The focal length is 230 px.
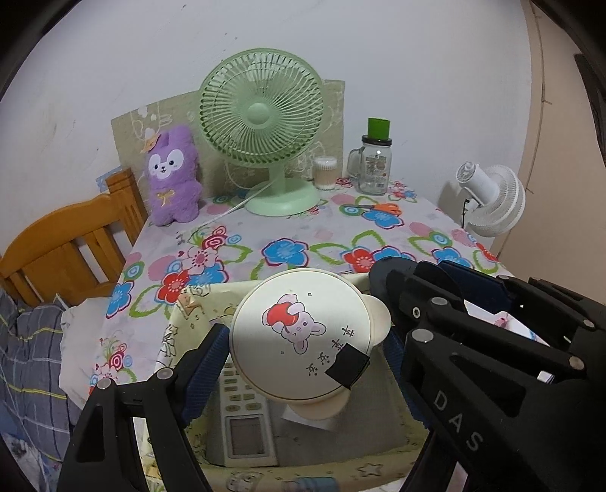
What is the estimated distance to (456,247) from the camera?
373 mm

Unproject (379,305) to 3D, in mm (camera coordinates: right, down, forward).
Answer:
(37, 20, 112)

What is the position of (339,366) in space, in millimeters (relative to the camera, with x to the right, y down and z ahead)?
(15, 45, 96)

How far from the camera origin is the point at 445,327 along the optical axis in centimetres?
6.8

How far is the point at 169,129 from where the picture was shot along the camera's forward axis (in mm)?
408

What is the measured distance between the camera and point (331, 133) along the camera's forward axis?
0.54 m

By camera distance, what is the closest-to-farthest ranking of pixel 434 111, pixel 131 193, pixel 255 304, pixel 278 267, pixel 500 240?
pixel 255 304 → pixel 278 267 → pixel 131 193 → pixel 434 111 → pixel 500 240

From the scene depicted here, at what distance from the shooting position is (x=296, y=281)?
127 millimetres

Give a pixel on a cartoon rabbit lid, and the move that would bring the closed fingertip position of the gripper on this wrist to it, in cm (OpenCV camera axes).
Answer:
(303, 333), offset (-0.1, -0.2, -2.3)

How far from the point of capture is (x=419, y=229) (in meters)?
0.42

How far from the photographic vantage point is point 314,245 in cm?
38.3

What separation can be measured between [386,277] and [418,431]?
0.14m

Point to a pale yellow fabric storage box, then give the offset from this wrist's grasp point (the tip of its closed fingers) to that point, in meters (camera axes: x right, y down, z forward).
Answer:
(197,303), offset (-0.092, -0.001, 0.053)

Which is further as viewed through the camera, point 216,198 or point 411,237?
point 216,198

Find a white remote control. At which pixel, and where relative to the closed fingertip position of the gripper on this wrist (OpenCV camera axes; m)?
[242, 413], offset (-0.052, 0.091, 0.032)

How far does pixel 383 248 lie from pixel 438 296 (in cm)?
29.4

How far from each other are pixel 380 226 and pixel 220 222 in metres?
0.32

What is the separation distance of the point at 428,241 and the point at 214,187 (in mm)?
513

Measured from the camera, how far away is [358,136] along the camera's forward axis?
1.849 feet

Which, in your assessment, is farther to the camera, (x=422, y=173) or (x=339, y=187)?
(x=422, y=173)
